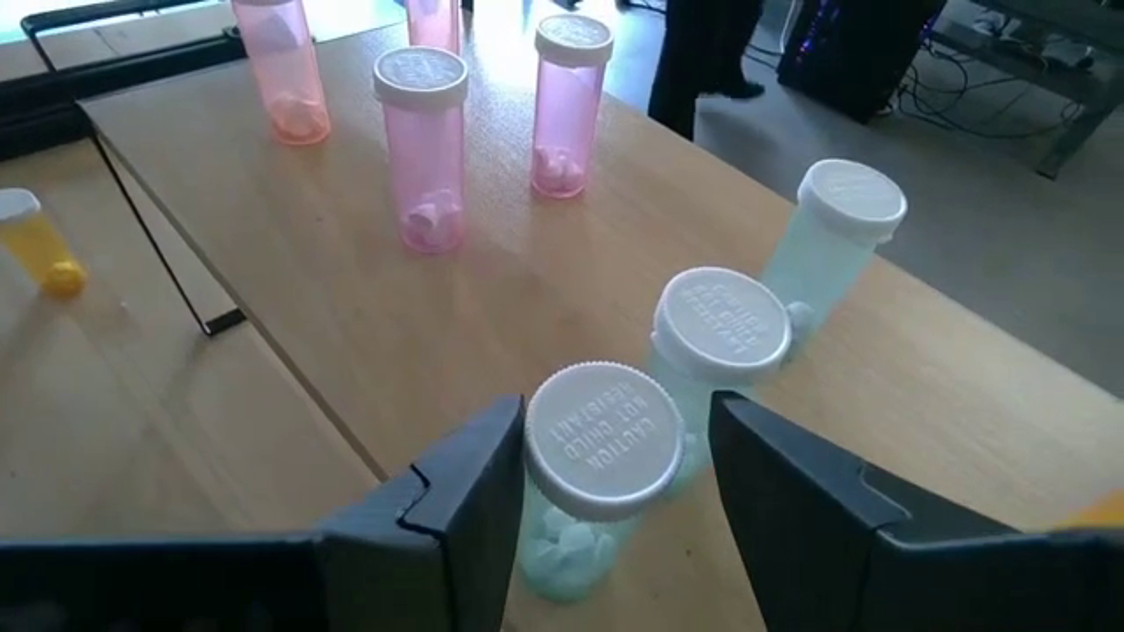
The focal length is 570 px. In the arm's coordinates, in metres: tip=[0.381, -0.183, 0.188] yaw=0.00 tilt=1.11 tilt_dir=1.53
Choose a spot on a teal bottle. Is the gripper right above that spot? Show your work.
Teal bottle: at (598, 460)
Going straight down, the gripper lands at: (628, 413)
Offset right in the picture ≈ -0.007 m
Offset up in the picture ≈ -0.017 m
Picture right, in the arm's axes = (cos(yaw), sin(yaw)) = (cos(0.00), sin(0.00)) = (1.000, 0.000)
Picture up, in the arm's axes = (-sin(yaw), cos(yaw)) = (0.000, 1.000)
Move = offset right × picture right + offset up × picture up = -0.007 × (1.000, 0.000) + (-0.017) × (0.000, 1.000) = (-0.007, -0.017) m
Target = tip + move = (0.381, -0.183) + (-0.007, -0.017) = (0.374, -0.200) m
Length of the move = √((-0.007)² + (-0.017)²) = 0.018 m
Lined up (within 0.02 m)? 0.018 < 0.02, so yes
